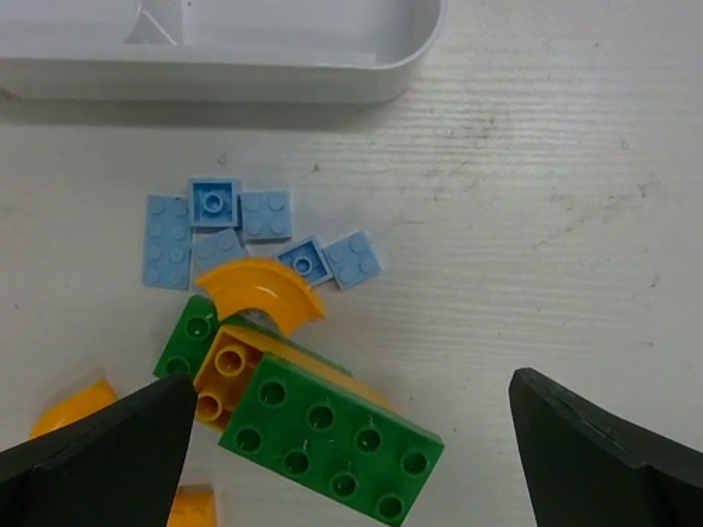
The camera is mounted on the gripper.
Pushing the green brick at column 298, row 425 in a straight line until it touches the small yellow lego at column 192, row 517: which way does the green brick at column 298, row 425 travel in the camera's view, left or right? left
If this photo were flipped vertically, top to bottom, would the small yellow lego at column 192, row 517 be on the left or right side of the green brick at column 298, row 425? left
